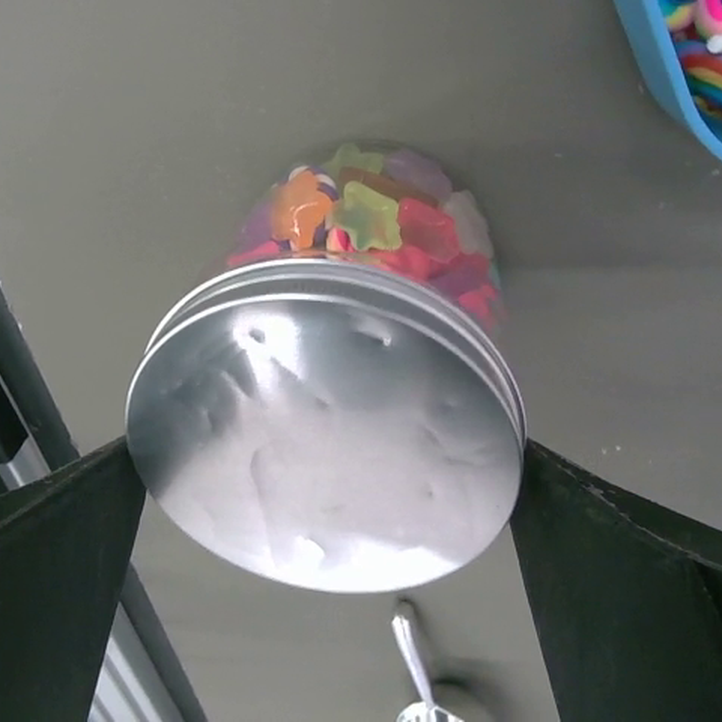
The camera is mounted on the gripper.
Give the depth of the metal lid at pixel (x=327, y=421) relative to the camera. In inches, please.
4.5 inches
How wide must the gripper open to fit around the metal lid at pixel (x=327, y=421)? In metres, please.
0.078 metres
